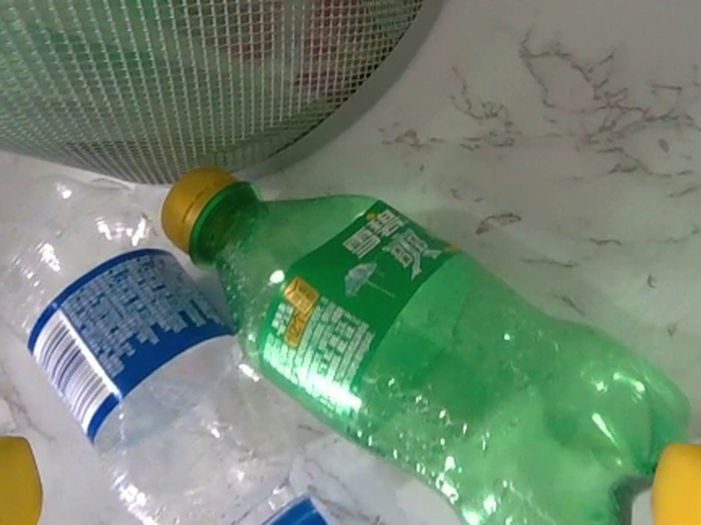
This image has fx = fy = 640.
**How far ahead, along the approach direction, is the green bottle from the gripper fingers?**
53 mm

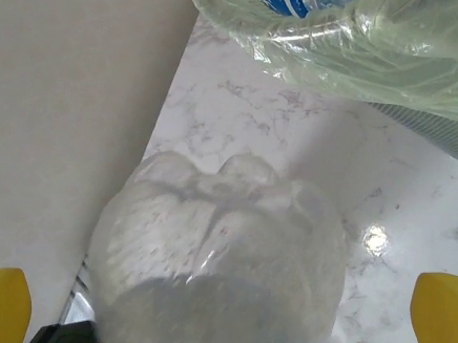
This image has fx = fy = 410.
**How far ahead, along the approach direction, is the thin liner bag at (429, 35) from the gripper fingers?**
56 mm

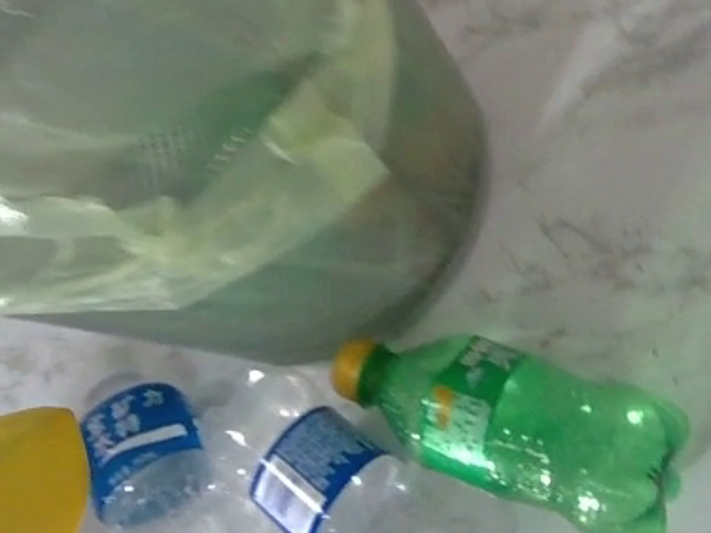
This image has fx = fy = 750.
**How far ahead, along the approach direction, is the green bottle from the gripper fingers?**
155 mm

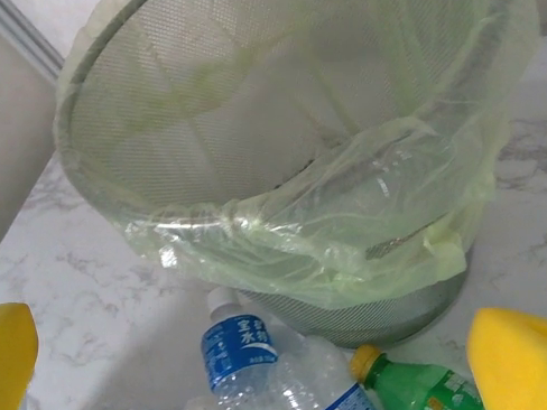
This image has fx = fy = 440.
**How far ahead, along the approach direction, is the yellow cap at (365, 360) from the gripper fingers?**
178 mm

